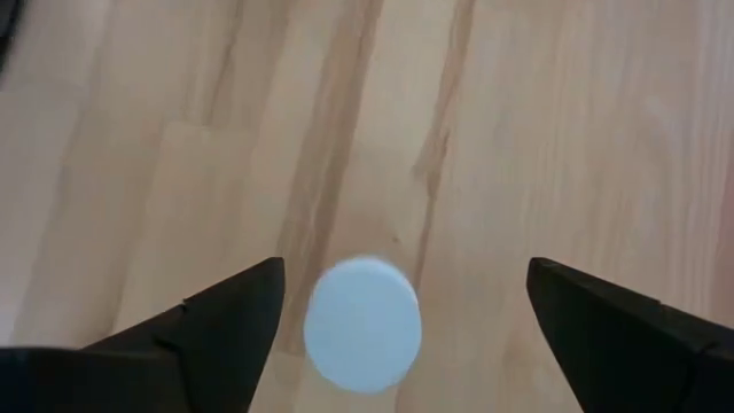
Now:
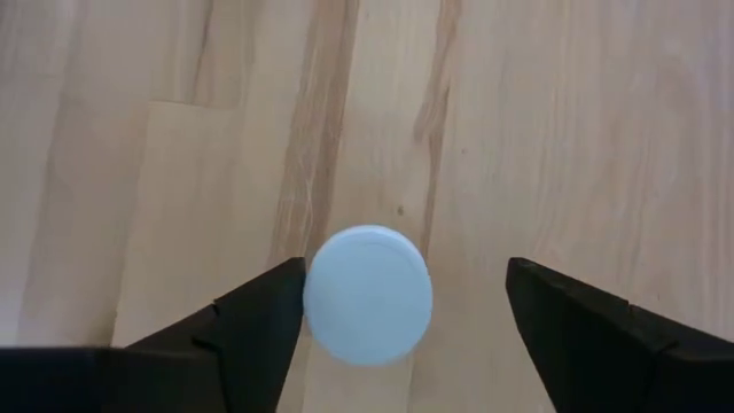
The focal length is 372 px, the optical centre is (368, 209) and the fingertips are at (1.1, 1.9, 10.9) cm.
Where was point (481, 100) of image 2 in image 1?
[478, 145]
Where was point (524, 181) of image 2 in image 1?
[514, 219]
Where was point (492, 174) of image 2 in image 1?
[484, 211]
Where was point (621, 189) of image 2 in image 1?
[601, 230]
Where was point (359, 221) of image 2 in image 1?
[358, 247]
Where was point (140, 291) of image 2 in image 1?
[140, 299]
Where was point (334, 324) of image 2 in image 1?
[329, 349]
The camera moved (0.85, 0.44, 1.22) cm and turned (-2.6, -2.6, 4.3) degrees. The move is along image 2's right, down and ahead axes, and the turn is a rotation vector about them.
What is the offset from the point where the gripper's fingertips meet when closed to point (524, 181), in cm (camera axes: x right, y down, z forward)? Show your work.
Match in image 1: (514, 219)
Lens distortion: small, but the shift is too small to rely on once the turn is undone
Depth by eye: about 16.9 cm
Right of the camera = (x - centre x) * depth / focal length = (524 - 368) * 16.9 / 372 = 7.1 cm
Down from the camera = (y - centre y) * depth / focal length = (181 - 209) * 16.9 / 372 = -1.3 cm
Offset = (right, down, depth) - fingertips = (7.1, -1.3, 16.9) - (1.1, 1.9, 10.9) = (6.0, -3.2, 6.0) cm
Between the fingers? no
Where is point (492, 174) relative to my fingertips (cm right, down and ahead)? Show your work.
Match in image 1: (484, 211)
Lens distortion: small
With the camera's turn undone = (484, 211) rotated by (2.6, 2.6, -4.3) degrees = (502, 185)
Disparity in y = 185 - 174 = 11 px
Pixels from centre = 185 - 209 = -24 px
Depth = (focal length * move down - pixels from centre * move ahead) / disparity = (372 * 0.44 - (-24) * 1.22) / 11 = (163.68 - (-29.28)) / 11 = 192.96 / 11 = 17.5 cm
Right of the camera = (x - centre x) * depth / focal length = (492 - 368) * 17.5 / 372 = 5.8 cm
Down from the camera = (y - centre y) * depth / focal length = (174 - 209) * 17.5 / 372 = -1.6 cm
Offset = (right, down, depth) - fingertips = (5.8, -1.6, 17.5) - (1.1, 1.9, 10.9) = (4.7, -3.5, 6.6) cm
Between the fingers? no
